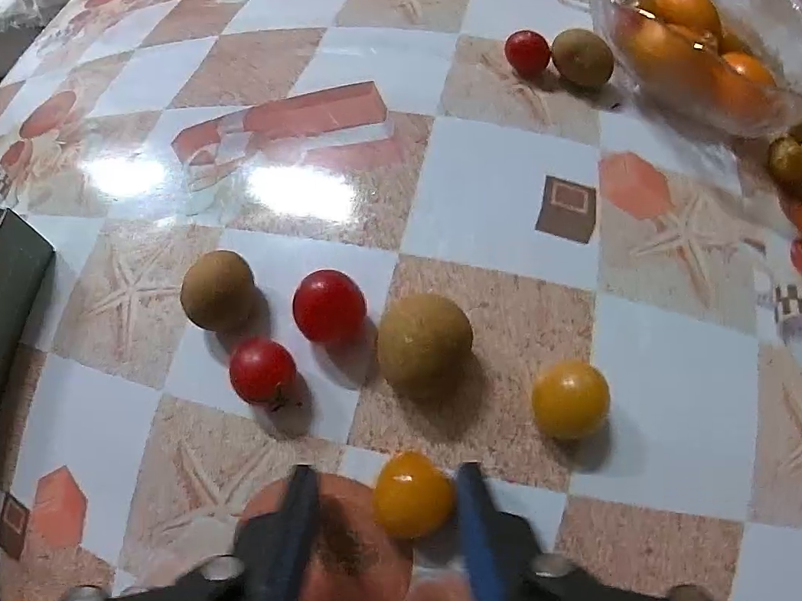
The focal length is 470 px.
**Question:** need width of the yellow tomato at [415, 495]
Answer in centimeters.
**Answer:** 2.1 centimeters

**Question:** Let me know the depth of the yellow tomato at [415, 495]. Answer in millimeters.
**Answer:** 111 millimeters

